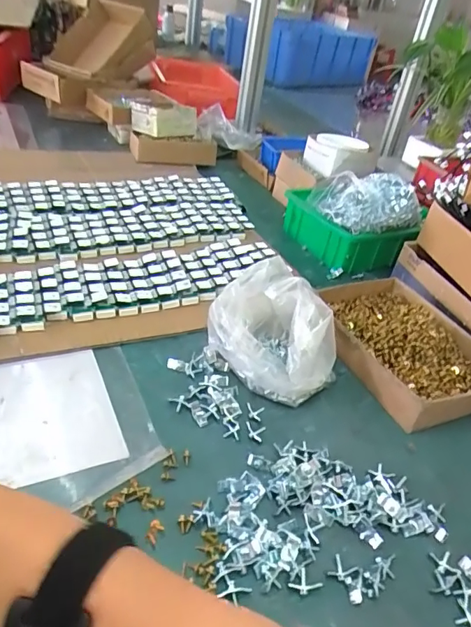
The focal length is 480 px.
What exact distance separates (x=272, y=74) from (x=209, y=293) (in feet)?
4.68

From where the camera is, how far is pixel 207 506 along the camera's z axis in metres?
0.40

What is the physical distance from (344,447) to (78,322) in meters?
0.32

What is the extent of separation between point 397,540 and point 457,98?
941mm

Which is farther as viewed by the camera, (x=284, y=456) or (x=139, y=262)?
(x=139, y=262)

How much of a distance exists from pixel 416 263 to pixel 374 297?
0.10 metres

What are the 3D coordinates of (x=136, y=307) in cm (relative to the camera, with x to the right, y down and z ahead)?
(-12.0, -0.7, 58.8)

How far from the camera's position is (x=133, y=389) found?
50.4 cm

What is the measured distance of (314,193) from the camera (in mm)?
782

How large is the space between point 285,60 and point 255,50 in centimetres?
92.4

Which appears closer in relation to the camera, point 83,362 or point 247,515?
point 247,515

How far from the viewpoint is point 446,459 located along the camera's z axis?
0.49m

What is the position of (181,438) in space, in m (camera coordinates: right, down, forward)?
(-0.051, 0.119, 0.460)

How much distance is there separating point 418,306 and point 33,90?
100.7 centimetres

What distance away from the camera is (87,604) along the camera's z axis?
0.630ft

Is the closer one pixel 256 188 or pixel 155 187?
pixel 155 187

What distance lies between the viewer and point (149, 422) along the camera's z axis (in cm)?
46.7

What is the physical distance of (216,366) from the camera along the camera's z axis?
54.0cm

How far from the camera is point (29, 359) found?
0.51 metres

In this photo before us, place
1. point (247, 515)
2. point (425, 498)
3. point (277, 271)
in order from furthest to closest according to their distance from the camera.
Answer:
point (277, 271), point (425, 498), point (247, 515)

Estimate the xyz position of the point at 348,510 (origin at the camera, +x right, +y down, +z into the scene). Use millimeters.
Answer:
(96, 168, 412)

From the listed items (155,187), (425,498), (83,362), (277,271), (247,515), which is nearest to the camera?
(247,515)

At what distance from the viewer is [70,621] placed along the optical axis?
191mm
